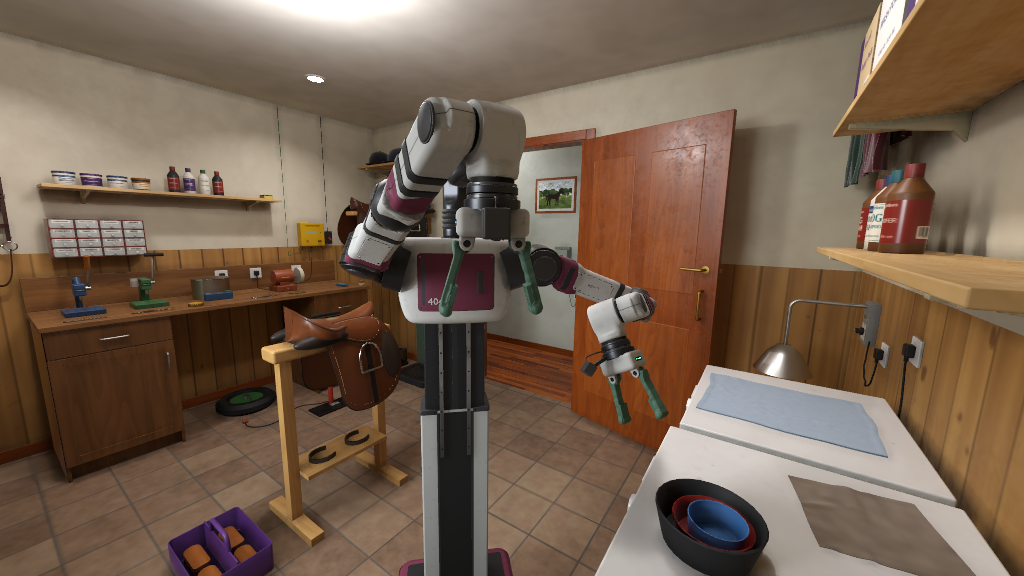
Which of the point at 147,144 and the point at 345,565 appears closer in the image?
the point at 345,565

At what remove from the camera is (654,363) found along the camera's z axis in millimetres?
2339

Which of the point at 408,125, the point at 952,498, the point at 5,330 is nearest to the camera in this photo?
the point at 952,498

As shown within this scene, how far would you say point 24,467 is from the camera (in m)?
2.149

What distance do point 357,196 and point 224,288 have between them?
1599mm

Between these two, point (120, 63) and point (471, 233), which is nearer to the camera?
point (471, 233)

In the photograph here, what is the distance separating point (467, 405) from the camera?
3.635 ft

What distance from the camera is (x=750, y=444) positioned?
99.8cm

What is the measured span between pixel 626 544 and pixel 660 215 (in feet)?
6.301

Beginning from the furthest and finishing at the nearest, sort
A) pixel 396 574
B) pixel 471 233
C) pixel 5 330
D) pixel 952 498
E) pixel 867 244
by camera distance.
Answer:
pixel 5 330 > pixel 396 574 > pixel 867 244 > pixel 952 498 > pixel 471 233

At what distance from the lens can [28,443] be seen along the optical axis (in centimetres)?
225.2

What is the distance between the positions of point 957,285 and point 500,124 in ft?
1.559

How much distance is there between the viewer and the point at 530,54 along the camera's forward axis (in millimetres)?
2197

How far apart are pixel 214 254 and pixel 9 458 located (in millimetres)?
1592

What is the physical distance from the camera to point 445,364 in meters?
1.085

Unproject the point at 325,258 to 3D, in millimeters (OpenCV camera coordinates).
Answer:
(-1838, -291, 3660)

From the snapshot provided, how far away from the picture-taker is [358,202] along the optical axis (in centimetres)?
348.3

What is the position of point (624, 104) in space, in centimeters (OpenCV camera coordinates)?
(74.8, -122.1, 247.0)

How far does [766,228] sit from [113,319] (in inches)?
145.93

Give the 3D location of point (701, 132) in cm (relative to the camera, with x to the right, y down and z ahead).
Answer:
(102.7, -84.3, 201.3)

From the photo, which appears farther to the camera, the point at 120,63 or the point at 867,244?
the point at 120,63

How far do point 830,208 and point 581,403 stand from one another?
193.4 cm

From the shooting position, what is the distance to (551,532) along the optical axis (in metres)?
1.747
